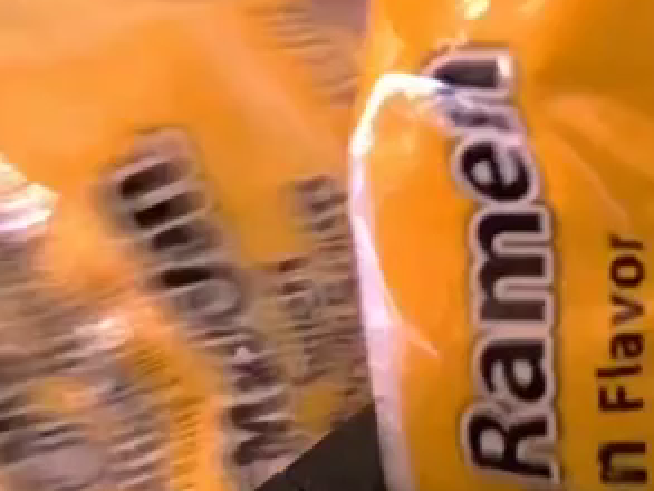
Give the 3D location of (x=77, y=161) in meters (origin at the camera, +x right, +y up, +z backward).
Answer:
(-0.039, 0.013, -0.124)

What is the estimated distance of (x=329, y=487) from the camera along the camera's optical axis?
71mm

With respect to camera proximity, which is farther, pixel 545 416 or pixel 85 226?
pixel 85 226

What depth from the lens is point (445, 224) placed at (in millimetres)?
63

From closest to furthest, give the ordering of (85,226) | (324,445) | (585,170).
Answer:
(585,170) < (324,445) < (85,226)

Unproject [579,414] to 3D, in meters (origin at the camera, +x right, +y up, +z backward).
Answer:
(0.022, -0.015, -0.061)

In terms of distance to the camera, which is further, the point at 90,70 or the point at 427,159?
the point at 90,70

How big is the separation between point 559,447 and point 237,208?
0.244ft

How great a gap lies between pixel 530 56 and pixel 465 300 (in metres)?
0.021

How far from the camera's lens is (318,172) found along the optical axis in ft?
0.403

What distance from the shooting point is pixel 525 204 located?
6.0 centimetres

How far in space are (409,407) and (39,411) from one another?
84mm

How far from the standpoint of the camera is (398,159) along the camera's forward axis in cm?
6.4

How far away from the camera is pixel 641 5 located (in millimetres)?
58

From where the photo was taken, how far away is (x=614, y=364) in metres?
0.059

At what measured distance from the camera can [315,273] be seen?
123 millimetres

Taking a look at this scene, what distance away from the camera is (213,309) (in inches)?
4.88

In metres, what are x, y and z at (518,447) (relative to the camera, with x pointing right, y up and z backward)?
(0.017, -0.018, -0.063)

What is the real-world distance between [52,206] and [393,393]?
78mm

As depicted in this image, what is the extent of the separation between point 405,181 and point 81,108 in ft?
0.252

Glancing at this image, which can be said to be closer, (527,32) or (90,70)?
(527,32)

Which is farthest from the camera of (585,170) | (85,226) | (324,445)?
(85,226)
